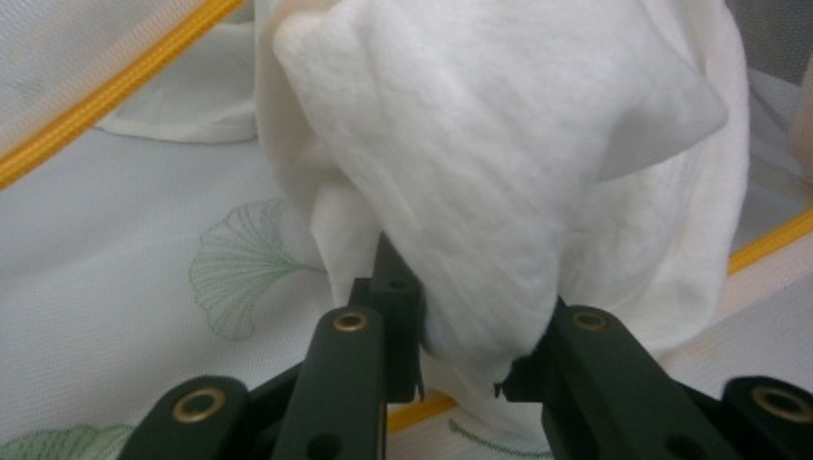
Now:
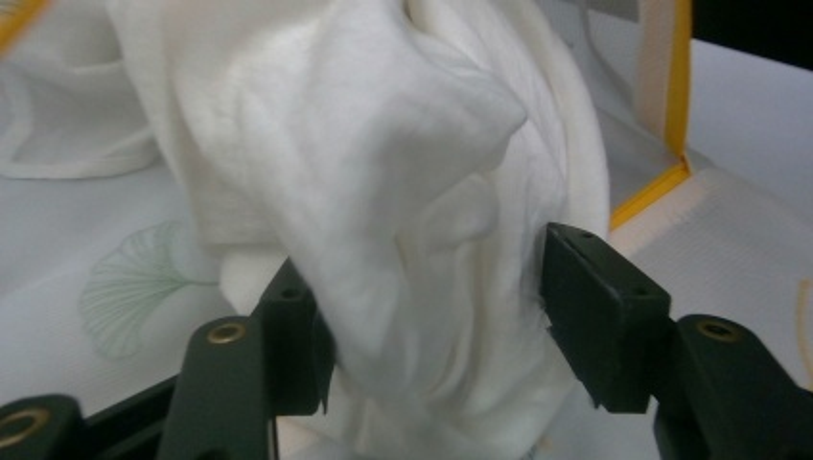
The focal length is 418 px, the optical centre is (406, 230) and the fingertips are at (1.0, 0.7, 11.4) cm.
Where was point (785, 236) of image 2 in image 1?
out of view
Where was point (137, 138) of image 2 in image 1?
[247, 108]
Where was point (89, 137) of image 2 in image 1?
[197, 101]
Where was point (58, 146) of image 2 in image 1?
[166, 106]
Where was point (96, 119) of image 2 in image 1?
[209, 84]
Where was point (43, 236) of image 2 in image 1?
[148, 197]
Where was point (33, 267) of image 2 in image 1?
[140, 228]
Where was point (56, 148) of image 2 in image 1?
[162, 108]
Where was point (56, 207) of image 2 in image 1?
[160, 169]
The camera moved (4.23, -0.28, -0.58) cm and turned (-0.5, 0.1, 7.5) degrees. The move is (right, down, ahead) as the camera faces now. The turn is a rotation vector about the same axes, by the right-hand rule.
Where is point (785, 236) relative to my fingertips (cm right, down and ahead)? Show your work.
Match in image 1: out of view, so can't triangulate
Estimated depth ≈ 16.0 cm
Right of the camera ≈ 14.7 cm
Down from the camera ≈ 0.2 cm
From the fingertips = (right, down, depth) - fingertips = (14.7, 0.2, 16.0) - (1.0, 0.7, 11.4) = (13.7, -0.5, 4.6) cm
Is that point where the fingertips would close? no
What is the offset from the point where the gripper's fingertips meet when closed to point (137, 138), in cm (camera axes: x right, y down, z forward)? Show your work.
Match in image 1: (247, 108)
Lens distortion: small
With the camera's turn undone = (247, 108) rotated by (0.5, -0.1, -7.5) degrees = (231, 126)
Shift in x = 231 - 137 = 94 px
Pixels from centre = 231 - 406 = -175 px
Depth = (focal length * move right - pixels from centre * move ahead) / shift = (418 * 4.23 - (-175) * (-0.58)) / 94 = (1768.14 - 101.5) / 94 = 1666.64 / 94 = 17.7 cm
Right of the camera = (x - centre x) * depth / focal length = (137 - 406) * 17.7 / 418 = -11.4 cm
Down from the camera = (y - centre y) * depth / focal length = (138 - 230) * 17.7 / 418 = -3.9 cm
From the fingertips = (right, down, depth) - fingertips = (-11.4, -3.9, 17.7) - (1.0, 0.7, 11.4) = (-12.4, -4.6, 6.3) cm
Is that point where the fingertips would close? no
